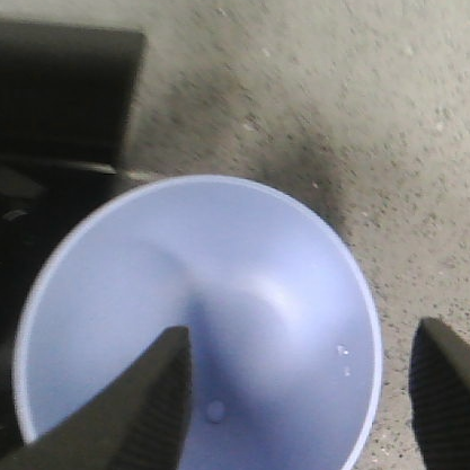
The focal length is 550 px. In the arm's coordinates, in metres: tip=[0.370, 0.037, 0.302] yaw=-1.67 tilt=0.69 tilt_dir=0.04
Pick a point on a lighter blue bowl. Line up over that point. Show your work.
Lighter blue bowl: pixel (215, 255)
Spot straight below the gripper: (344, 378)
Offset right in the image ≈ -0.064 m
Offset up in the image ≈ 0.064 m
Image right, in the arm's axes = (cos(yaw), sin(yaw)) = (cos(-1.67), sin(-1.67)) = (-0.099, -0.995)
Image up, in the arm's axes = (-sin(yaw), cos(yaw)) = (0.995, -0.099)
Move = offset right × image right + offset up × image up = -0.064 × (-0.099, -0.995) + 0.064 × (0.995, -0.099) = (0.070, 0.057) m
Target = tip + move = (0.370, 0.037) + (0.070, 0.057) = (0.440, 0.094) m
Distance to move = √(0.070² + 0.057²) = 0.090 m
Lined up before moving (within 0.02 m)? 0.090 ≥ 0.02, so no
